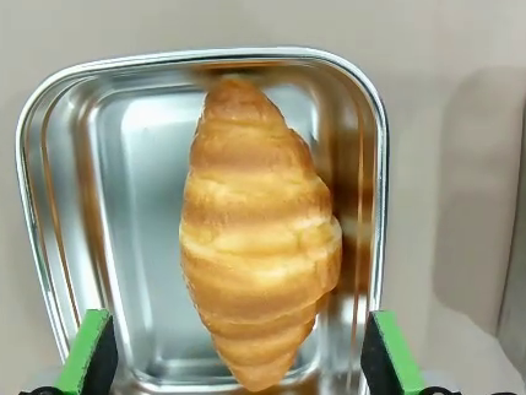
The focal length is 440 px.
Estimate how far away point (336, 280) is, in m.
0.184
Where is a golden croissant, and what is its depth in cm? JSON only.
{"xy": [255, 234], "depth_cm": 16.2}
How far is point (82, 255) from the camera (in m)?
0.184
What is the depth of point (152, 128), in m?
0.190
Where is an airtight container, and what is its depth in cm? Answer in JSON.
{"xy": [42, 150], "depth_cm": 14.9}
